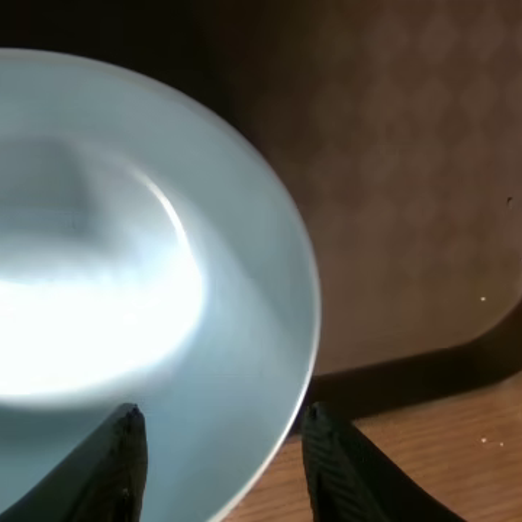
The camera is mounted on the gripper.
### With col = 1 - int(2 * x / width), which index would the dark brown serving tray near (437, 115) get, column 1 or column 0?
column 0

### Swinging the camera right or left: which one points it more at the dark brown serving tray near (437, 115)?
right

